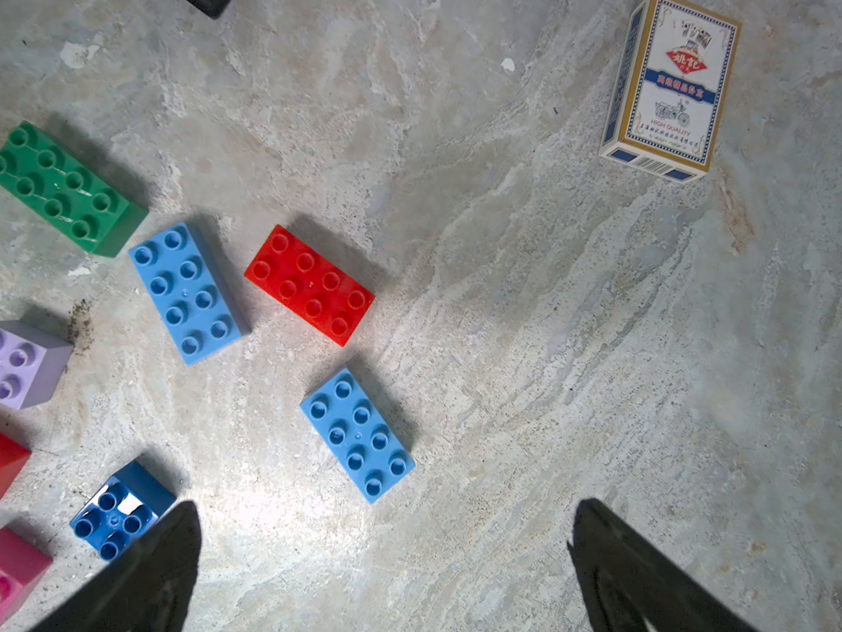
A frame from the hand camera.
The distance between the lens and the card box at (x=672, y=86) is 217mm.
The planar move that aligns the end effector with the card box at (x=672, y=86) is 166mm to the right and 95mm up.
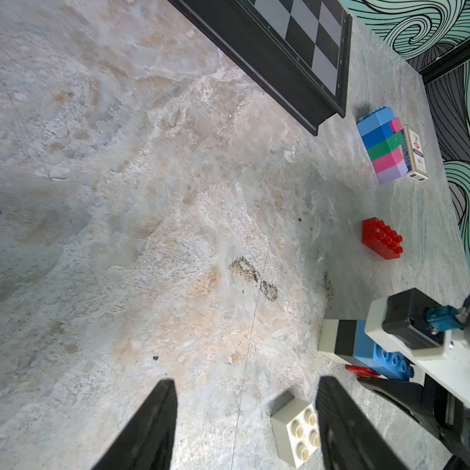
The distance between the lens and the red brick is 346mm.
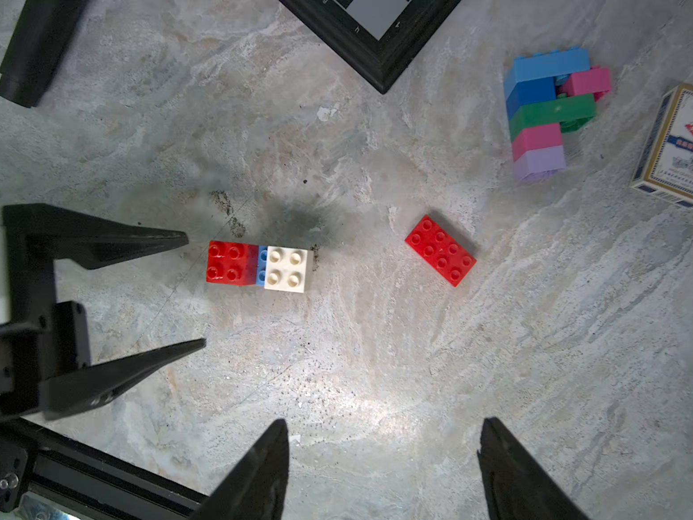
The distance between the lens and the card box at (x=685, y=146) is 266mm.
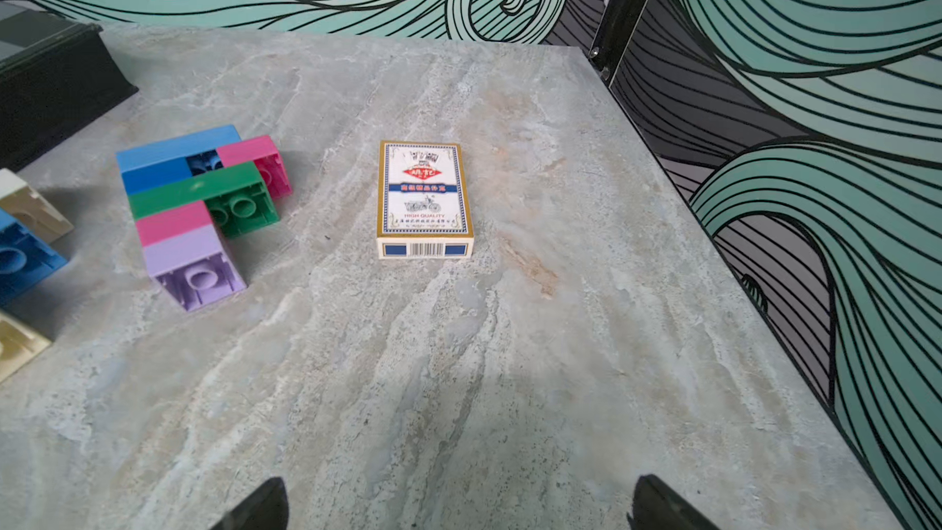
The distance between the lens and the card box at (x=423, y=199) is 221mm.
